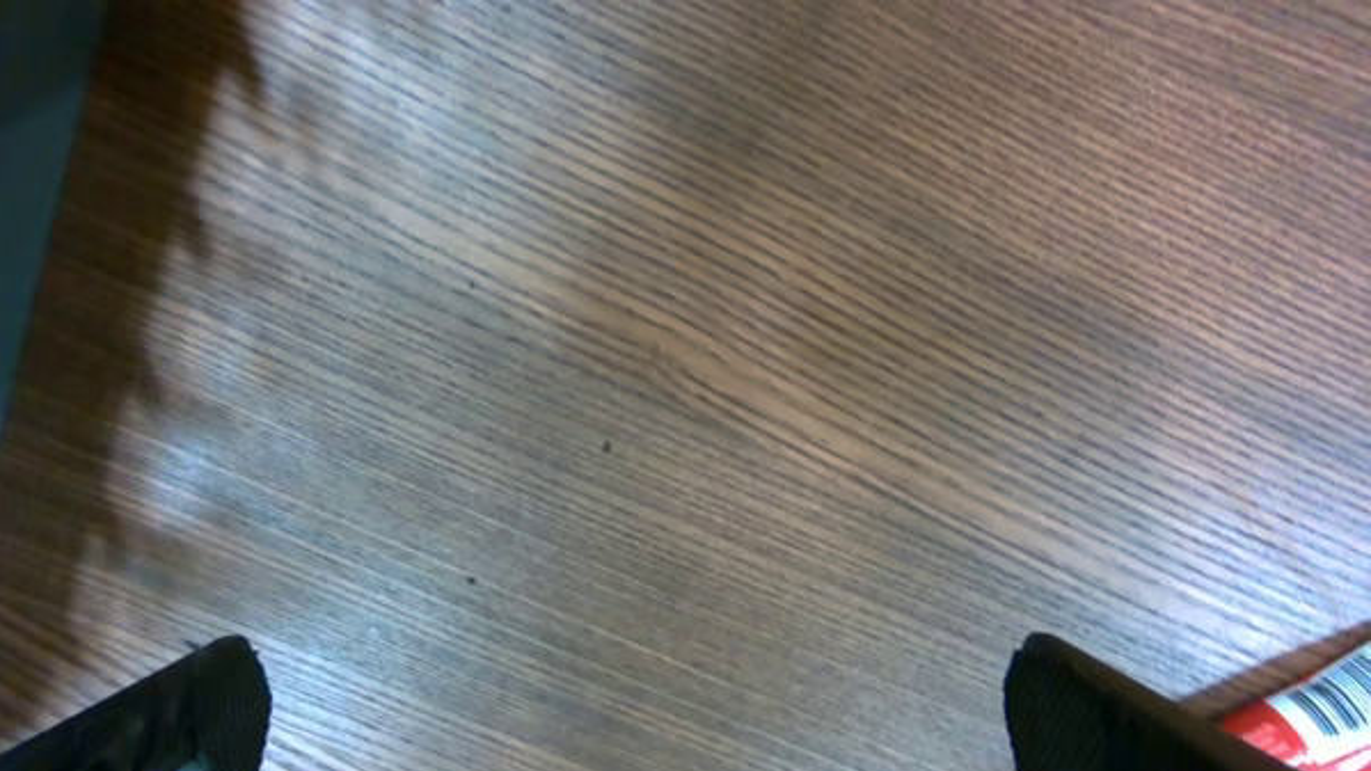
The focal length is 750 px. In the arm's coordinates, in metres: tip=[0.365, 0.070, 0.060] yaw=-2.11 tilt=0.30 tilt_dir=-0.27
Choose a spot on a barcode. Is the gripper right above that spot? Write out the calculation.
Barcode: pixel (1333, 698)
Where the gripper would land: (664, 510)
Gap right in the picture ≈ 0.143 m
Gap up in the picture ≈ -0.037 m
Picture right, in the arm's axes = (cos(yaw), sin(yaw)) = (cos(-2.11), sin(-2.11)) = (-0.513, -0.858)
Picture up, in the arm's axes = (-sin(yaw), cos(yaw)) = (0.858, -0.513)
Move = gap right × picture right + gap up × picture up = 0.143 × (-0.513, -0.858) + (-0.037) × (0.858, -0.513) = (-0.105, -0.104) m
Goal = tip + move = (0.365, 0.070) + (-0.105, -0.104) = (0.260, -0.034) m
Distance to move = √((-0.105)² + (-0.104)²) = 0.148 m
Lined up (within 0.02 m)? 0.148 ≥ 0.02, so no
